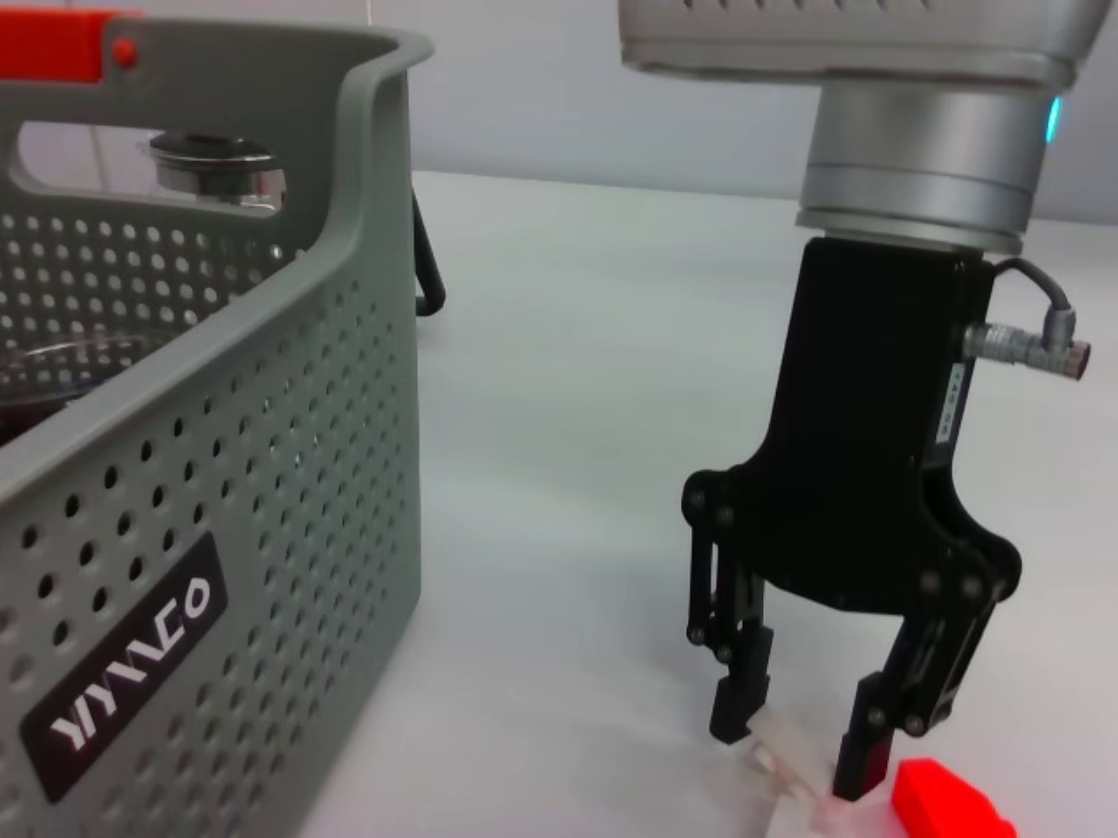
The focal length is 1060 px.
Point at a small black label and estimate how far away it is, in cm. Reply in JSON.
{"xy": [82, 714], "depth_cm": 19.8}
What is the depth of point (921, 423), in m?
0.24
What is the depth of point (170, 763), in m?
0.23
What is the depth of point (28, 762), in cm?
18.7
